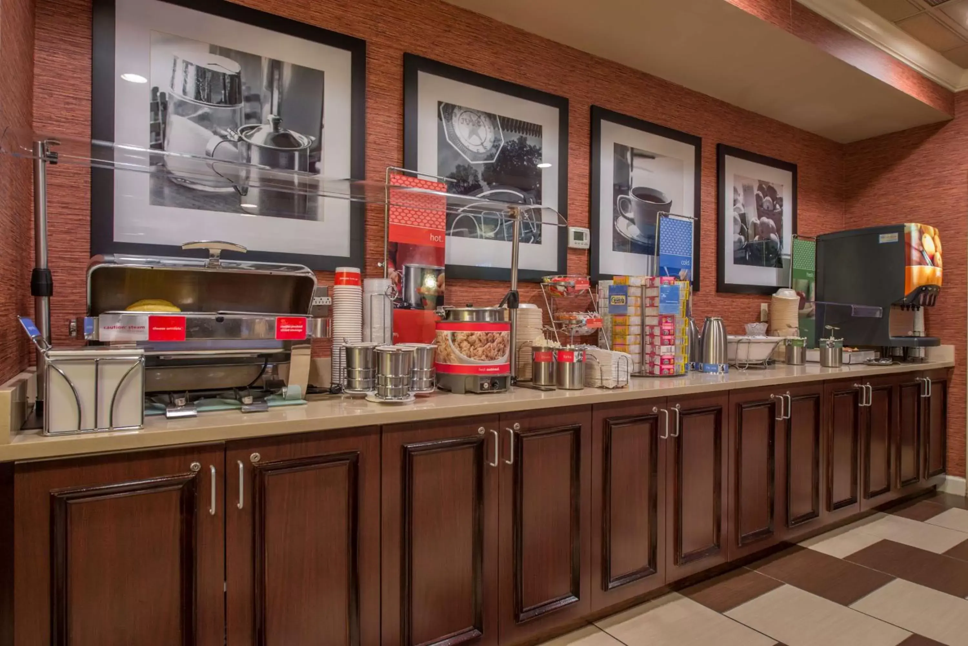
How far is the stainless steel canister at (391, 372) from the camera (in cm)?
161.8
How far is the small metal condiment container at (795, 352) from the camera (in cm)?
327.0
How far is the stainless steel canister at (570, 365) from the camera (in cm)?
202.9
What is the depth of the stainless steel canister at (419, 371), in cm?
174.5
